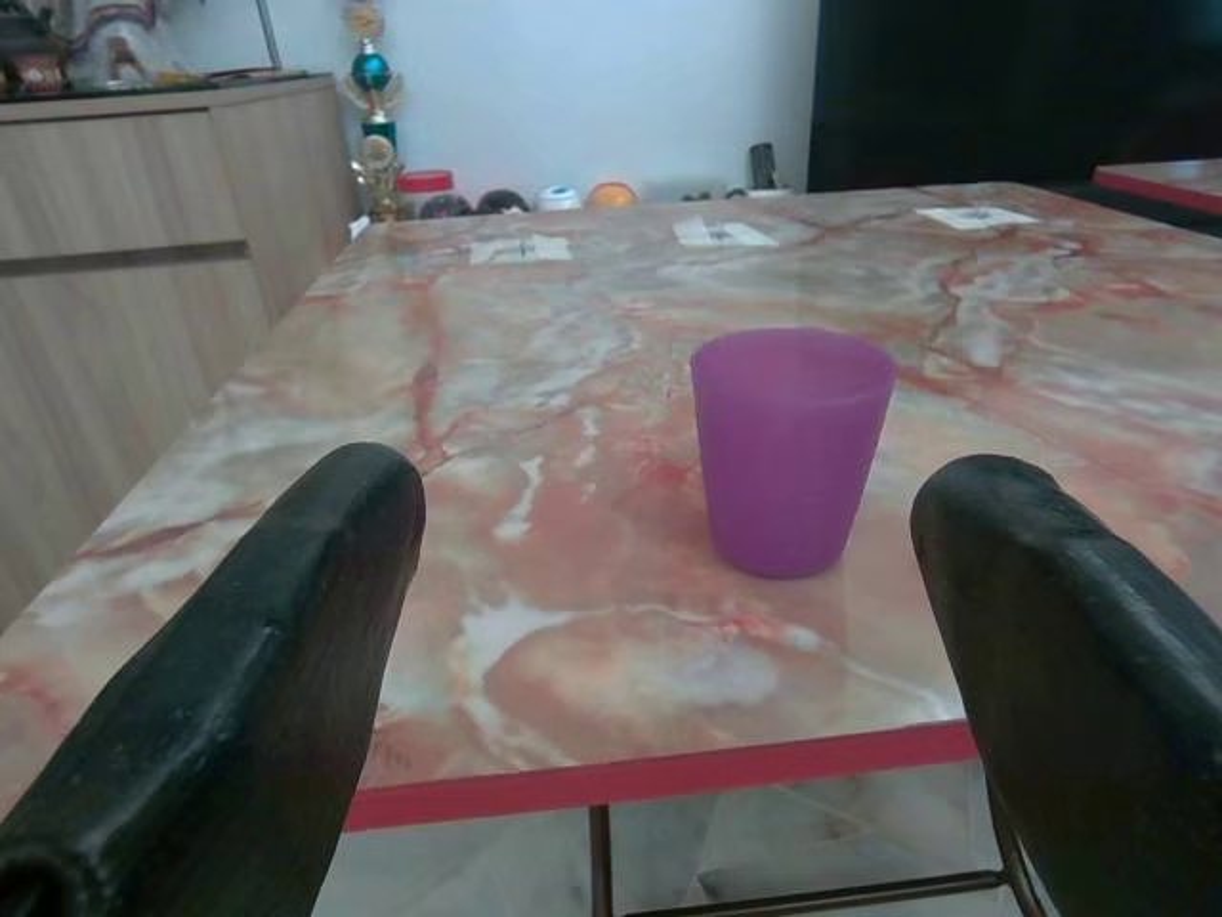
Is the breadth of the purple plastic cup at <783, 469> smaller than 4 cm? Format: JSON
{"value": false}
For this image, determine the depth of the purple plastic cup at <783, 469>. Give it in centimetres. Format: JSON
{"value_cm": 26.3}
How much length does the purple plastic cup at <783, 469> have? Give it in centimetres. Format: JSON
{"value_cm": 9.4}
